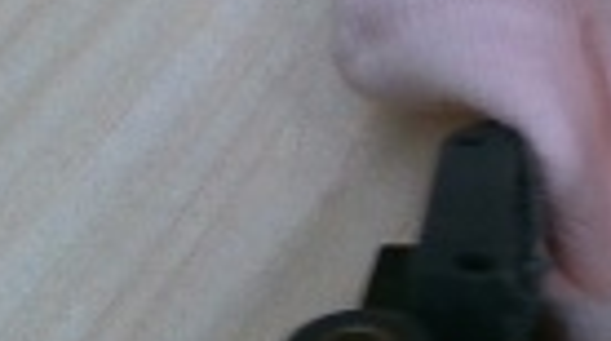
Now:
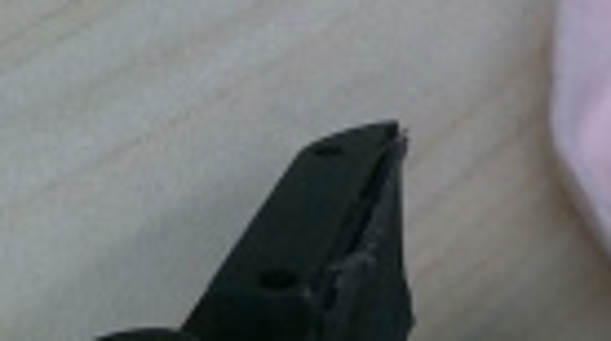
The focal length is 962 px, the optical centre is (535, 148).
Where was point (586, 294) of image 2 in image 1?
out of view
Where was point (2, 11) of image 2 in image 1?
out of view
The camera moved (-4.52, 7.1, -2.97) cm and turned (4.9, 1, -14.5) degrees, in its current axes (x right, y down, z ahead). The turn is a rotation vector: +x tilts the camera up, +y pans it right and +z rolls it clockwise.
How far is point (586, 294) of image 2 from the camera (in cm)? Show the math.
Match in image 1: out of view, so can't triangulate
Depth: about 12.7 cm
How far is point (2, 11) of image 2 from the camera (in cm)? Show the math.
Match in image 1: out of view, so can't triangulate
Depth: about 12.6 cm
